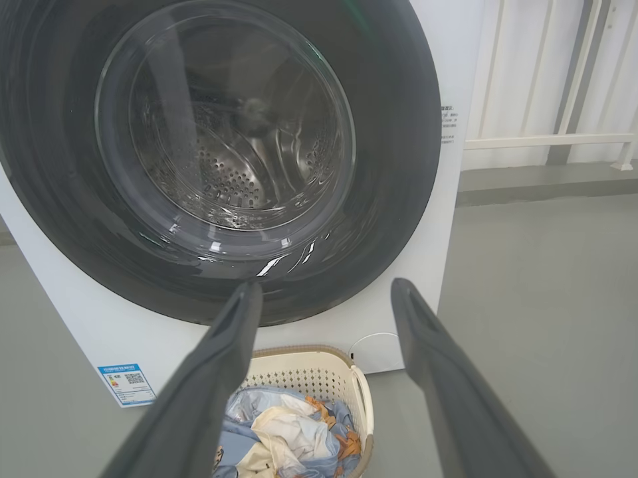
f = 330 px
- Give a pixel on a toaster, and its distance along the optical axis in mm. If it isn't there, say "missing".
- missing
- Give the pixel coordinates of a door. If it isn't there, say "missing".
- (x=402, y=165)
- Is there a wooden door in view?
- Nope
